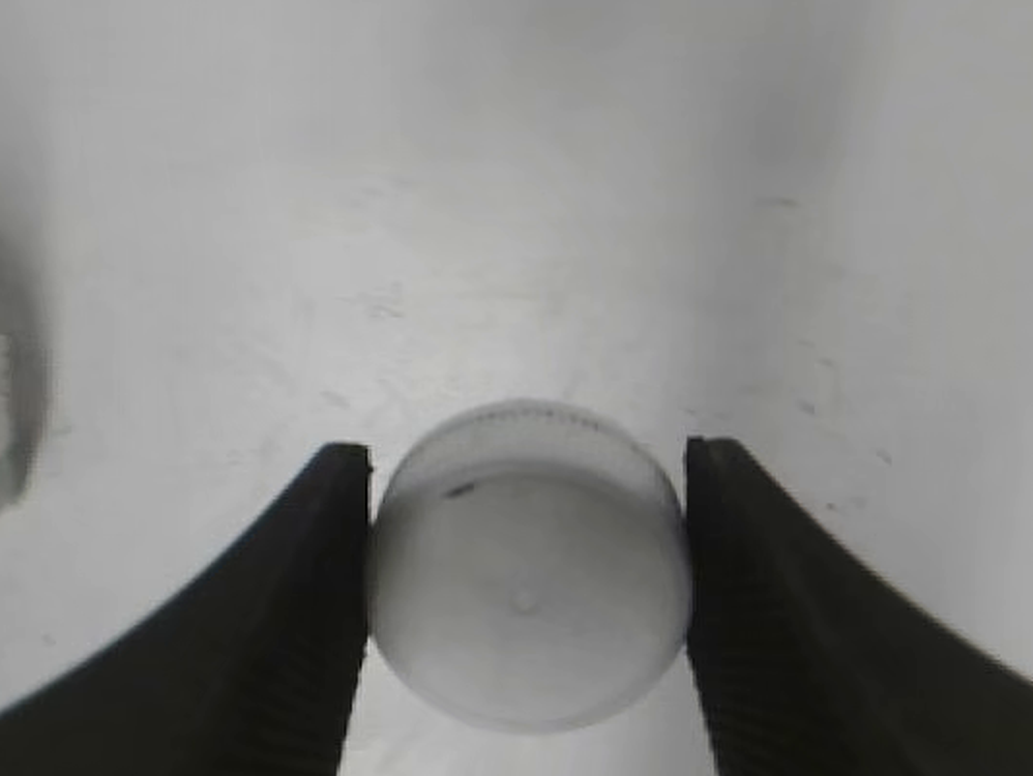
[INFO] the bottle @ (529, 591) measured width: 37 millimetres
